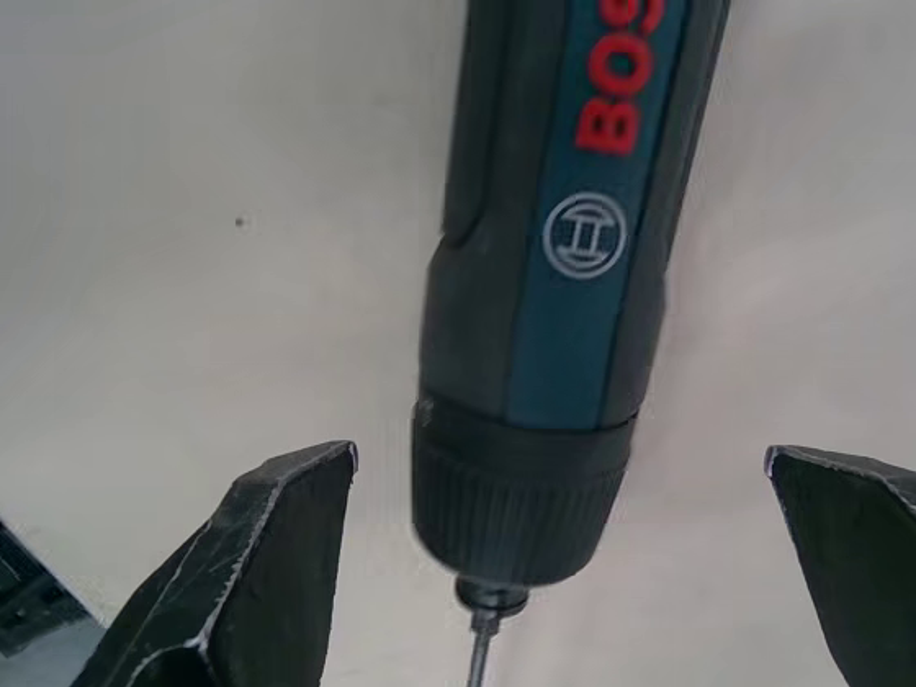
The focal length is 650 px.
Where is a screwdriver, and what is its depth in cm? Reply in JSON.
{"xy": [583, 94], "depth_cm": 8.2}
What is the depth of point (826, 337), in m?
0.121
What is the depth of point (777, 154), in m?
0.107
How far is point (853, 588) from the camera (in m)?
0.083
